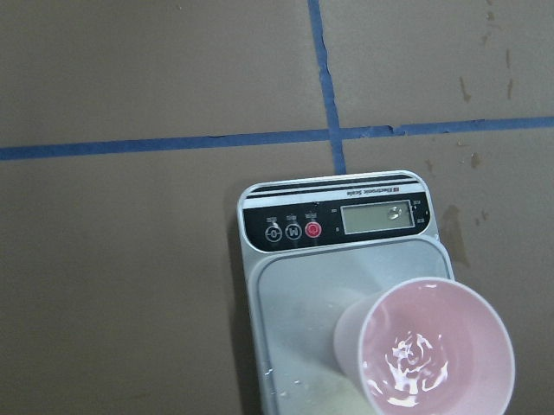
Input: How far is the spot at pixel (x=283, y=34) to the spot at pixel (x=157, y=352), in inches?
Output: 11 inches or so.
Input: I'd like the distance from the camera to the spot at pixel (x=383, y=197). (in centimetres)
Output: Approximately 31 centimetres.
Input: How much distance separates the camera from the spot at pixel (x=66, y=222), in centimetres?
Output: Depth: 30 centimetres.
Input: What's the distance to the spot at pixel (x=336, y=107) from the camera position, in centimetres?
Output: Somewhere near 34 centimetres.
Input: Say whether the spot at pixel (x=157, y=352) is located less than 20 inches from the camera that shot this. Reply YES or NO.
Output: YES.
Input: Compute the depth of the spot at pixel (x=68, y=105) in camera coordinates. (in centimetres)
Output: Roughly 32 centimetres from the viewpoint.
